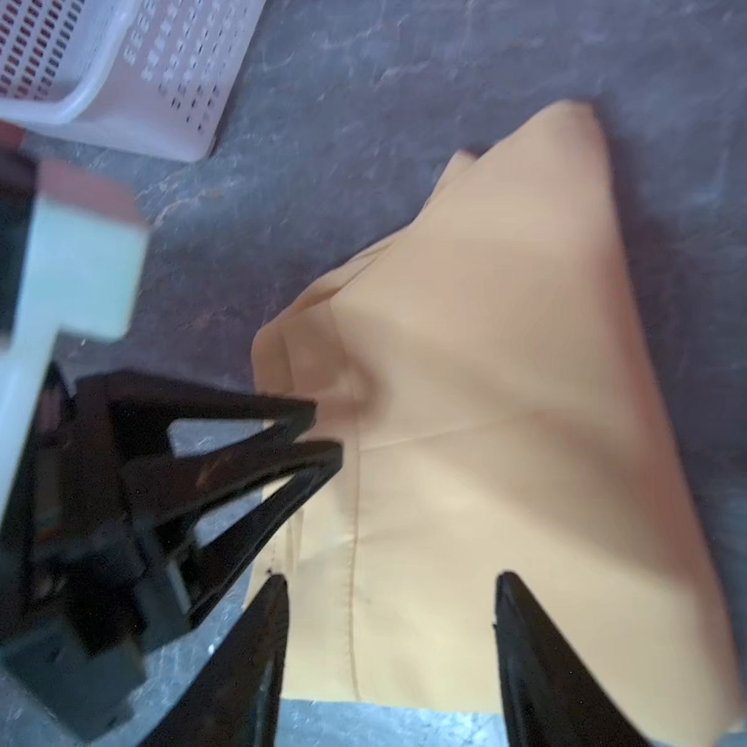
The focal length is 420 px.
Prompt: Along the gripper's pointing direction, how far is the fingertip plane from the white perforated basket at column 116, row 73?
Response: approx. 0.229 metres

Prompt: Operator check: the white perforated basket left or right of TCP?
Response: left

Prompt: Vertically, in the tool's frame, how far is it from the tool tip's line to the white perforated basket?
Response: up 0.121 metres

